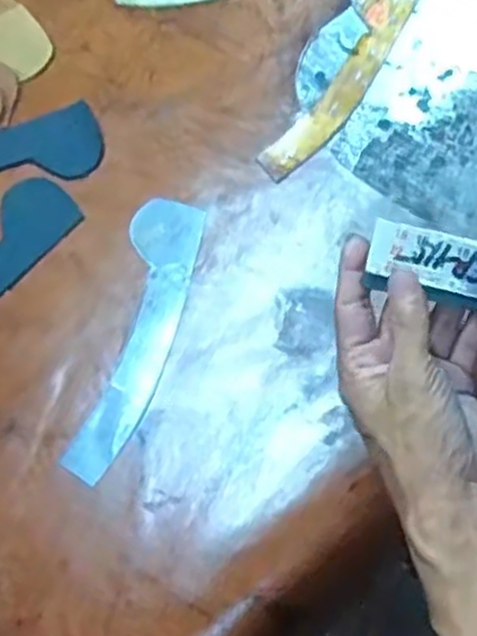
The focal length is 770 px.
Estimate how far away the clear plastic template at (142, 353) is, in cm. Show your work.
Edges: (175, 201), (92, 487)
Physical span ≈ 20.4 cm
Span in the image = √((175 − 92)² + (487 − 201)²) = 298 px
Depth = focal length × physical span / span in the image = 770 × 20.4 / 298 = 52.7 cm
